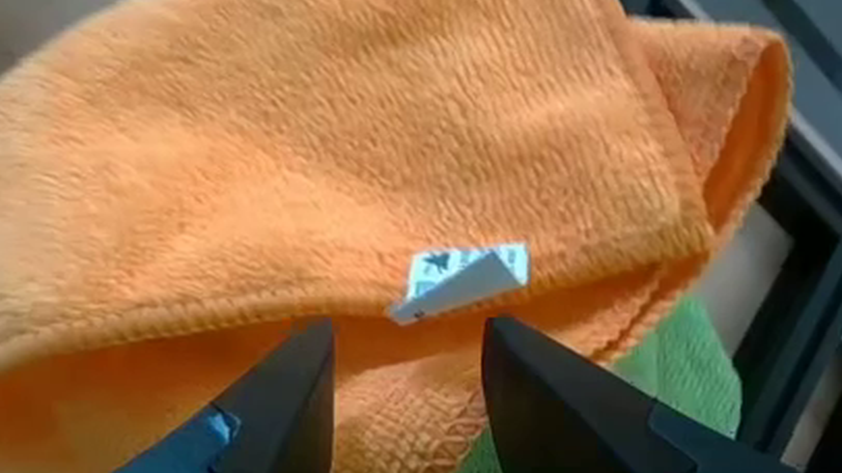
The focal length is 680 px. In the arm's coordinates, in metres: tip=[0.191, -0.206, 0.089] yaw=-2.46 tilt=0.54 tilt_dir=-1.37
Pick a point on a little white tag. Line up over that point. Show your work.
Little white tag: at (457, 276)
Spot straight below the gripper: (417, 354)
Gap right in the image ≈ 0.008 m
Gap up in the image ≈ 0.013 m
Image right, in the arm's axes = (cos(yaw), sin(yaw)) = (cos(-2.46), sin(-2.46)) = (-0.777, -0.630)
Image up, in the arm's axes = (-sin(yaw), cos(yaw)) = (0.630, -0.777)
Move = gap right × image right + gap up × image up = 0.008 × (-0.777, -0.630) + 0.013 × (0.630, -0.777) = (0.002, -0.015) m
Target = tip + move = (0.191, -0.206) + (0.002, -0.015) = (0.193, -0.221) m
Length of the move = √(0.002² + (-0.015)²) = 0.015 m
Lined up before moving (within 0.02 m)? 0.015 < 0.02, so yes
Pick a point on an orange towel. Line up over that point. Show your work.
Orange towel: at (303, 181)
Spot straight below the gripper: (417, 354)
Gap right in the image ≈ -0.014 m
Gap up in the image ≈ 0.034 m
Image right, in the arm's axes = (cos(yaw), sin(yaw)) = (cos(-2.46), sin(-2.46)) = (-0.777, -0.630)
Image up, in the arm's axes = (-sin(yaw), cos(yaw)) = (0.630, -0.777)
Move = gap right × image right + gap up × image up = -0.014 × (-0.777, -0.630) + 0.034 × (0.630, -0.777) = (0.032, -0.018) m
Target = tip + move = (0.191, -0.206) + (0.032, -0.018) = (0.223, -0.224) m
Length of the move = √(0.032² + (-0.018)²) = 0.037 m
Lined up before moving (within 0.02 m)? 0.037 ≥ 0.02, so no
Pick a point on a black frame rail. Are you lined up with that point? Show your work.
Black frame rail: at (780, 318)
Spot straight below the gripper: (417, 354)
Gap right in the image ≈ 0.181 m
Gap up in the image ≈ 0.006 m
Image right, in the arm's axes = (cos(yaw), sin(yaw)) = (cos(-2.46), sin(-2.46)) = (-0.777, -0.630)
Image up, in the arm's axes = (-sin(yaw), cos(yaw)) = (0.630, -0.777)
Move = gap right × image right + gap up × image up = 0.181 × (-0.777, -0.630) + 0.006 × (0.630, -0.777) = (-0.137, -0.119) m
Target = tip + move = (0.191, -0.206) + (-0.137, -0.119) = (0.054, -0.325) m
Length of the move = √((-0.137)² + (-0.119)²) = 0.181 m
Lined up (within 0.02 m)? 0.181 ≥ 0.02, so no
